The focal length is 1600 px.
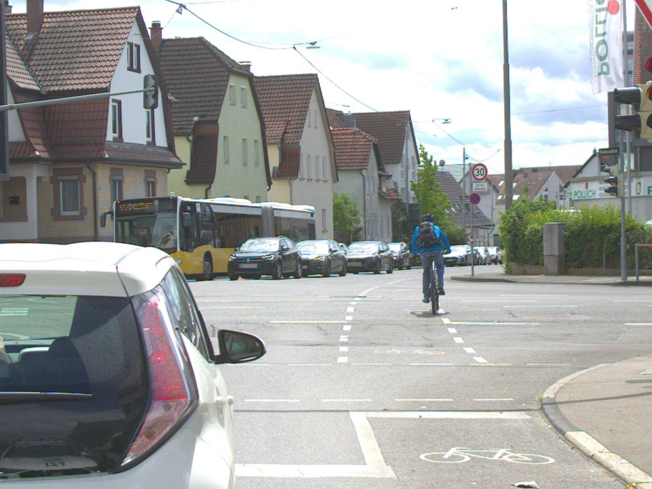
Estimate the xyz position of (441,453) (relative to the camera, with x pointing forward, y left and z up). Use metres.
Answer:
(11.09, -0.80, -1.44)

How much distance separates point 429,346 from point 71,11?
47.5 metres

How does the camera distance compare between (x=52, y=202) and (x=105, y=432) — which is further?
(x=52, y=202)

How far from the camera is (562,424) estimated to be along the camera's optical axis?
42.1ft

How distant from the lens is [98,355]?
194 inches

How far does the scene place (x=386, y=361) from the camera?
18997 millimetres

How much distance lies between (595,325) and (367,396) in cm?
1256

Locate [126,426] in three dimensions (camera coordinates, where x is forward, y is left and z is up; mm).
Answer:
(4763, 597, -541)

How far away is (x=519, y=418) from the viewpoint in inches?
523

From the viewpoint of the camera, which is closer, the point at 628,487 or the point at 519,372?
the point at 628,487

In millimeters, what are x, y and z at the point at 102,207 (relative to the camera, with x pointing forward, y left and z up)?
(61948, 8694, 1438)

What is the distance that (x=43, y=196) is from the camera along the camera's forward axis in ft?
200

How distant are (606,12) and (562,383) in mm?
39184

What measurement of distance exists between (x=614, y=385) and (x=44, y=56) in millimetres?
51894

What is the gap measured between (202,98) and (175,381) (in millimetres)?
71984

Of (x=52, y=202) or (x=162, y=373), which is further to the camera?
(x=52, y=202)

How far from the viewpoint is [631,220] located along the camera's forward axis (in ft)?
153

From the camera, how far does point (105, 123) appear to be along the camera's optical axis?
62.0 meters

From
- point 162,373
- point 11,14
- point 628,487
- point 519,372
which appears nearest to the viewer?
point 162,373

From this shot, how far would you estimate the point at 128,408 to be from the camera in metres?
4.85

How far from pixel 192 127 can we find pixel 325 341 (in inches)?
2121

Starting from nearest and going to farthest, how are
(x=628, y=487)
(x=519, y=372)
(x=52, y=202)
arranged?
(x=628, y=487), (x=519, y=372), (x=52, y=202)

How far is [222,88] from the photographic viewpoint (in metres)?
76.8
